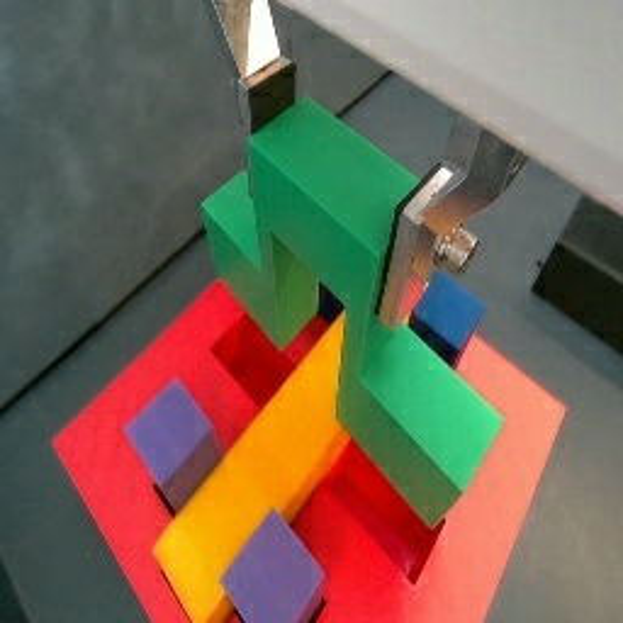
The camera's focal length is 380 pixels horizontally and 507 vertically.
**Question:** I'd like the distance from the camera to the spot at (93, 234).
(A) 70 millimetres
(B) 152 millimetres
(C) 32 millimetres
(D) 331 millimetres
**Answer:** D

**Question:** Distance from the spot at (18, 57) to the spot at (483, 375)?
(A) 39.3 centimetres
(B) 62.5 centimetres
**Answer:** A

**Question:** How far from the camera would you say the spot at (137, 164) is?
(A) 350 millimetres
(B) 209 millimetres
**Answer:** A

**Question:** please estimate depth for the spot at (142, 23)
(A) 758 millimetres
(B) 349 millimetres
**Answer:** B

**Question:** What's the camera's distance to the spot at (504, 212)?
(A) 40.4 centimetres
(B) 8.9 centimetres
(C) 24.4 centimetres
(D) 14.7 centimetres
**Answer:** A

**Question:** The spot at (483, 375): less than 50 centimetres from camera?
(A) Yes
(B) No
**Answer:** A

